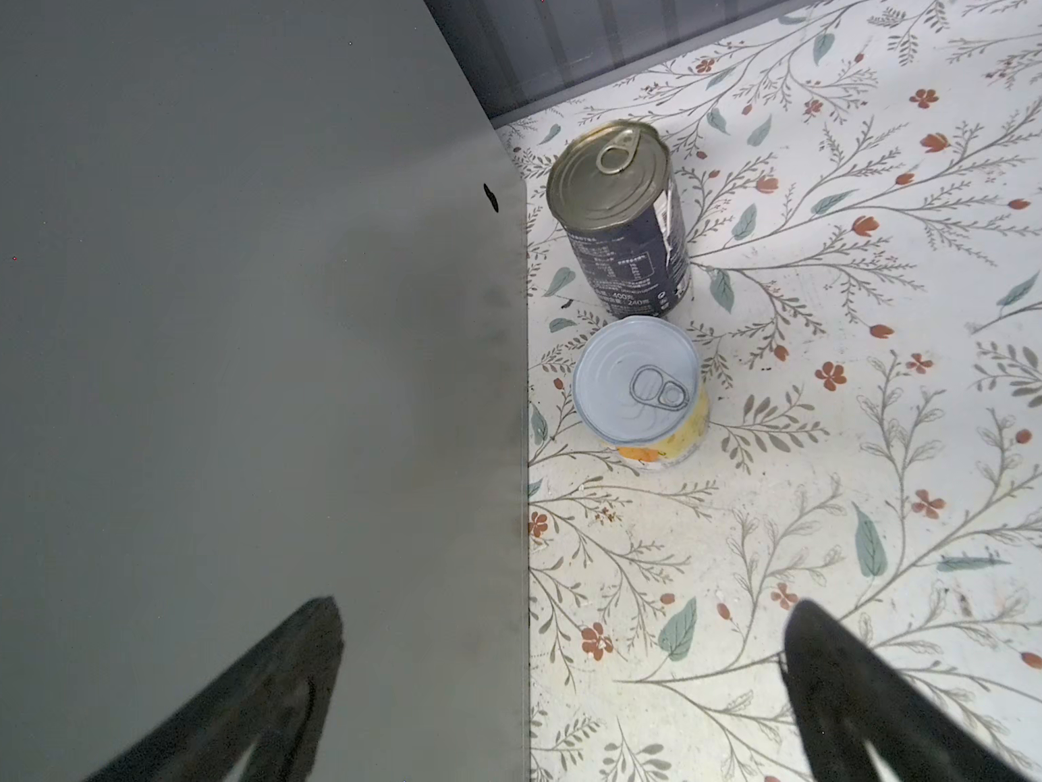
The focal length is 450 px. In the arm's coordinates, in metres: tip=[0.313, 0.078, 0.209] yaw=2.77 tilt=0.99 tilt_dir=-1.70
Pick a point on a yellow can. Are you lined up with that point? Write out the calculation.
Yellow can: at (636, 378)
Where the gripper would land if lowered straight down: (679, 620)
Gap right in the image ≈ -0.001 m
Gap up in the image ≈ 0.115 m
Image right, in the arm's axes = (cos(yaw), sin(yaw)) = (cos(2.77), sin(2.77)) = (-0.932, 0.363)
Image up, in the arm's axes = (-sin(yaw), cos(yaw)) = (-0.363, -0.932)
Move = gap right · image right + gap up · image up = -0.001 · (-0.932, 0.363) + 0.115 · (-0.363, -0.932) = (-0.041, -0.108) m
Target = tip + move = (0.313, 0.078) + (-0.041, -0.108) = (0.272, -0.030) m
Distance to move = √((-0.041)² + (-0.108)²) = 0.116 m
Lined up (within 0.02 m)? 0.116 ≥ 0.02, so no
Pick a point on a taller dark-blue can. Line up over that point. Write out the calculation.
Taller dark-blue can: at (614, 198)
Where the gripper would land if lowered straight down: (679, 620)
Gap right in the image ≈ 0.003 m
Gap up in the image ≈ 0.198 m
Image right, in the arm's axes = (cos(yaw), sin(yaw)) = (cos(2.77), sin(2.77)) = (-0.932, 0.363)
Image up, in the arm's axes = (-sin(yaw), cos(yaw)) = (-0.363, -0.932)
Move = gap right · image right + gap up · image up = 0.003 · (-0.932, 0.363) + 0.198 · (-0.363, -0.932) = (-0.075, -0.183) m
Target = tip + move = (0.313, 0.078) + (-0.075, -0.183) = (0.238, -0.105) m
Distance to move = √((-0.075)² + (-0.183)²) = 0.198 m
Already lined up (within 0.02 m)? 0.198 ≥ 0.02, so no
